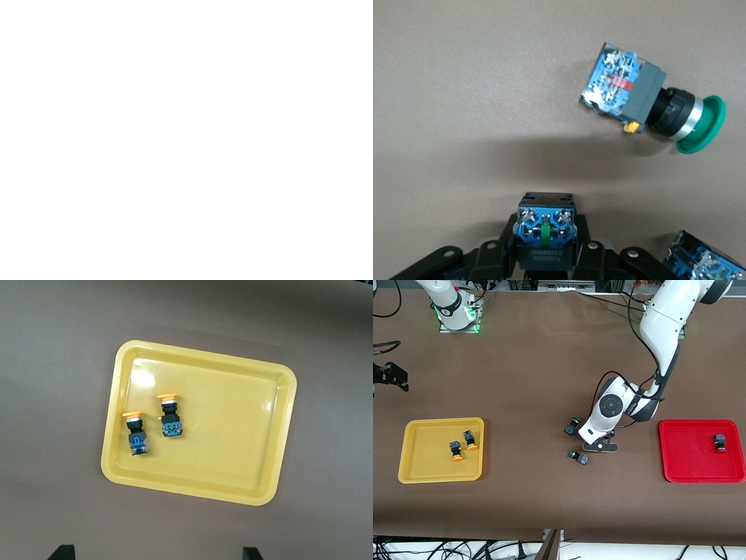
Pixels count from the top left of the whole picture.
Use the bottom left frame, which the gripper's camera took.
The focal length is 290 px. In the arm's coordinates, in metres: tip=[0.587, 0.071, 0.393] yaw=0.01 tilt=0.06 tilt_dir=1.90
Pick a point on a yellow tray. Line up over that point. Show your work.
Yellow tray: at (266, 449)
Going straight down, the gripper lands at: (177, 468)
Offset right in the image ≈ 0.175 m
Offset up in the image ≈ 0.034 m
Image right, in the arm's axes = (cos(yaw), sin(yaw)) = (cos(0.01), sin(0.01)) = (1.000, 0.010)
Image up, in the arm's axes = (-sin(yaw), cos(yaw)) = (-0.010, 1.000)
Move = offset right × image right + offset up × image up = 0.175 × (1.000, 0.010) + 0.034 × (-0.010, 1.000) = (0.175, 0.036) m
Goal = tip + move = (0.587, 0.071) + (0.175, 0.036) = (0.762, 0.107) m
Length of the move = √(0.175² + 0.036²) = 0.179 m
Lined up before the move (within 0.02 m)? 0.179 ≥ 0.02, so no
